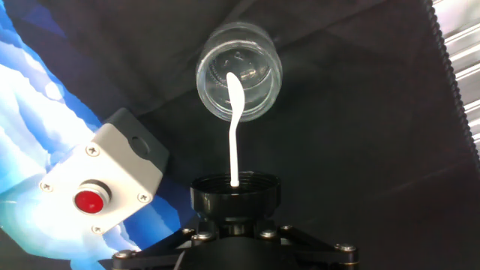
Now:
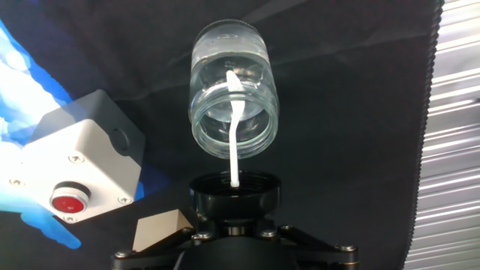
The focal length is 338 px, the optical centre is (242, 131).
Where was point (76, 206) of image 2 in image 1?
[97, 203]
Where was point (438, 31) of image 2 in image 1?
out of view
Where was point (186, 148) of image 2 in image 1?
[210, 161]
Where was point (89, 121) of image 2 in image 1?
[108, 125]
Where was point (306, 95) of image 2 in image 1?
[313, 79]
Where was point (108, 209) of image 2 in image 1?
[130, 212]
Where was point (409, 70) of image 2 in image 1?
[412, 29]
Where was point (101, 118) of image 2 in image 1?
[120, 125]
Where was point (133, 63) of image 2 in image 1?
[146, 74]
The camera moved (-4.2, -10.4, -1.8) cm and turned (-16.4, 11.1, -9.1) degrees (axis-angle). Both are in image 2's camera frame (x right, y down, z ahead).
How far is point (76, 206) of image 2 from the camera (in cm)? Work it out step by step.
Match in image 1: (97, 203)
Lens distortion: small
Corrected for the turn = (97, 203) rotated by (16.4, -11.1, 9.1) degrees = (10, 76)
Parallax in y = 76 - 206 = -130 px
Pixels from centre = 76 - 131 = -55 px
Depth = (focal length * move down - pixels from centre * move ahead) / parallax = (338 * (-10.4) - (-55) * (-1.8)) / (-130) = (-3515.2 - 99) / (-130) = -3614.2 / (-130) = 27.8 cm
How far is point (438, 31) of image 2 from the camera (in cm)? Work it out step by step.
Match in image 1: out of view, so can't triangulate
Depth by eye ~ 30.1 cm
